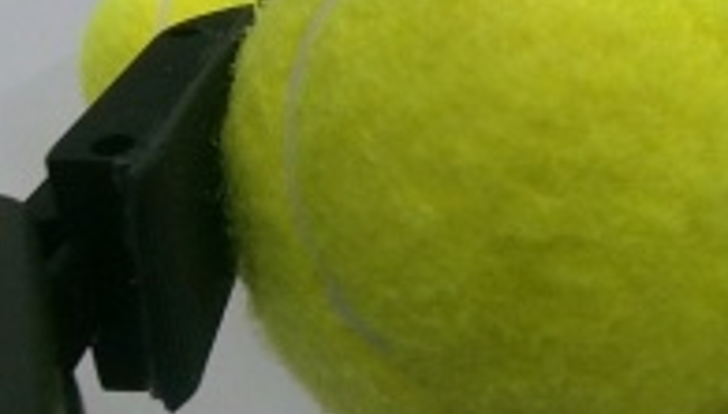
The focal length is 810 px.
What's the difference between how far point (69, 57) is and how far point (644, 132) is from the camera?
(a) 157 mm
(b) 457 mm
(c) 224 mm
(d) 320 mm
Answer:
(c)
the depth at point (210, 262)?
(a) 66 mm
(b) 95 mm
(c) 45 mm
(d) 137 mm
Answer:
(b)
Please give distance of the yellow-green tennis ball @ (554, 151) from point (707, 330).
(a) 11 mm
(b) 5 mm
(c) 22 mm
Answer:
(c)
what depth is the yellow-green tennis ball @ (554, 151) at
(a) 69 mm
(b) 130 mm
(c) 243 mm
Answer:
(a)
